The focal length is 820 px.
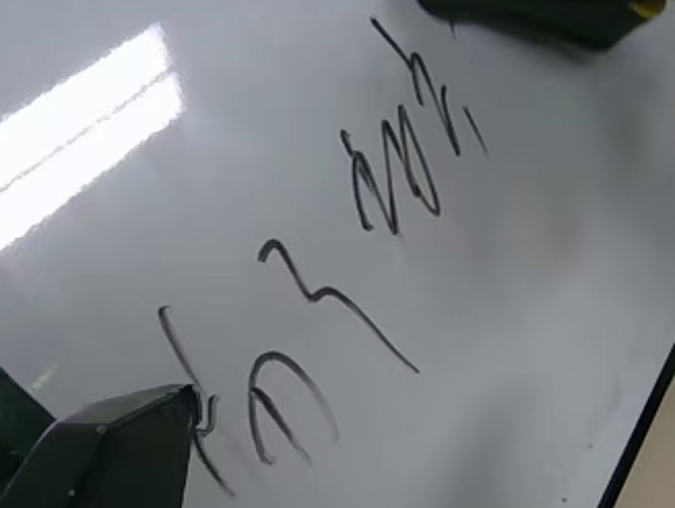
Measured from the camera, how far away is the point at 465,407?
0.164 m

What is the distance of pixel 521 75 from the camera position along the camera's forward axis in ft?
0.674

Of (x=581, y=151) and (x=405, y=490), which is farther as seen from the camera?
(x=581, y=151)

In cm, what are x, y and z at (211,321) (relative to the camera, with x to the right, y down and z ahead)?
(-2.1, 1.2, 13.9)

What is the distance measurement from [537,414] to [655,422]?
5.3cm

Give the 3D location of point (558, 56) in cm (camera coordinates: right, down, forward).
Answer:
(5.8, -5.1, 21.6)

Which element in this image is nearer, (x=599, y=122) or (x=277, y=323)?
(x=277, y=323)

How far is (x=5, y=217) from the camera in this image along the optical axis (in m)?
0.126

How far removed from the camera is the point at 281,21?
0.554 feet

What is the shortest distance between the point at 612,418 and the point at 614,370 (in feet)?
0.040

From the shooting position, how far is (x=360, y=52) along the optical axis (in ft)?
0.584

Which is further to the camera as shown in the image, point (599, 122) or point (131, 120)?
point (599, 122)

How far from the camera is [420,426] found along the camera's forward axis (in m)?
0.156

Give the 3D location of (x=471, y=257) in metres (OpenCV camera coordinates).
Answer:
(0.029, 0.001, 0.179)

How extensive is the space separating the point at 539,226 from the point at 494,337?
0.112 ft

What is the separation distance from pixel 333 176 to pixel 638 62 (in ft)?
0.403

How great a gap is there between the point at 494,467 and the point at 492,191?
63mm

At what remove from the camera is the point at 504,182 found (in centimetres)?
19.1

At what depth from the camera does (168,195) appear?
142mm

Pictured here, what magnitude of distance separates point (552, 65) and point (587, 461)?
4.02 inches

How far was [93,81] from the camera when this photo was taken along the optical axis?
0.142 metres
